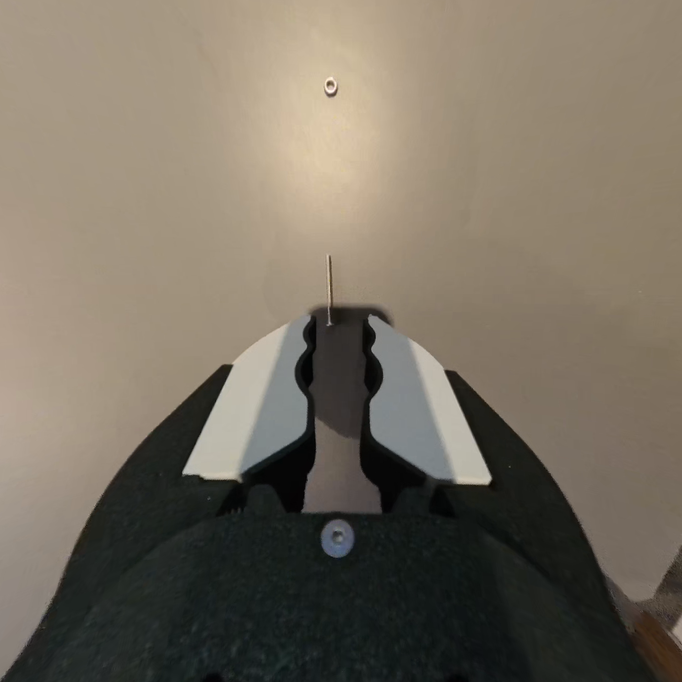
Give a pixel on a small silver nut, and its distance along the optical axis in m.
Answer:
(331, 87), 0.121 m

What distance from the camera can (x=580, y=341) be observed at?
15.8 centimetres

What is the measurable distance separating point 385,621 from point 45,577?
30.4 centimetres

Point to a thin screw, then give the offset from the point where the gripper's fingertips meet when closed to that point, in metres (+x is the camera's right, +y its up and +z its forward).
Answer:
[329,288], offset (-0.005, 0.017, 0.003)

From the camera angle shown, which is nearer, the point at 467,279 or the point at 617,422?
the point at 467,279

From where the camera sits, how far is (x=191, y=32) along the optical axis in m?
0.115

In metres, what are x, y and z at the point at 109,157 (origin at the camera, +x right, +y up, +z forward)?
(-0.104, 0.082, 0.128)

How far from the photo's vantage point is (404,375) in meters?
0.091

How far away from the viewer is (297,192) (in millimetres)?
134

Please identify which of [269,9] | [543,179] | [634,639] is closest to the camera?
[269,9]

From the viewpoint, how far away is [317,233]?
0.139m

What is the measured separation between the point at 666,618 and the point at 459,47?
204.3 centimetres

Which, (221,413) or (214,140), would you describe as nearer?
(221,413)

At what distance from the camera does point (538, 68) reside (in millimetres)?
120

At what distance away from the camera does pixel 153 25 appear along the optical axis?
0.374 feet

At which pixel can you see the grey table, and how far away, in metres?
[147,184], 0.132 metres

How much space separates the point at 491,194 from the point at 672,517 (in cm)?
25.5

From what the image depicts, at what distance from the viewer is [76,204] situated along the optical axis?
133 mm

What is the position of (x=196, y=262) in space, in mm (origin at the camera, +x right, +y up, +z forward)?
(-72, 39, 142)

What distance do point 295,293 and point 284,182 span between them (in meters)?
0.051
